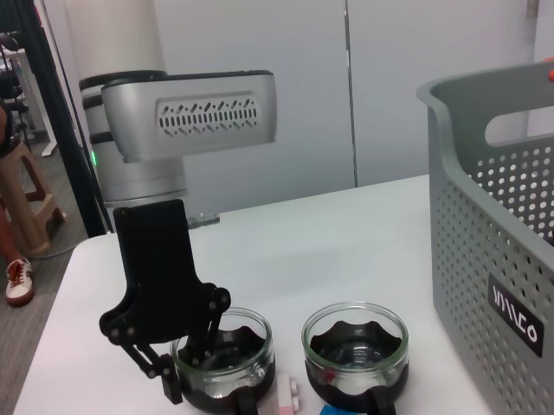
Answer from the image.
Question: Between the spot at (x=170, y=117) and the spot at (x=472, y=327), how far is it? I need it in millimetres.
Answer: Just about 238 millimetres.

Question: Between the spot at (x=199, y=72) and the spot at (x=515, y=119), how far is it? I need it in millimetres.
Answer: Just about 443 millimetres.

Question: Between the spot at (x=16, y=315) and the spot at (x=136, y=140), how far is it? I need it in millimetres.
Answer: Just about 1927 millimetres.

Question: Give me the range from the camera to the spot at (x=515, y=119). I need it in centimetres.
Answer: The camera is 74.0 centimetres from the spot at (x=515, y=119).

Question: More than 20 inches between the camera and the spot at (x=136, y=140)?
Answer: no

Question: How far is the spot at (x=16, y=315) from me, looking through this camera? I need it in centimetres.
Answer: Close to 194.3 centimetres.

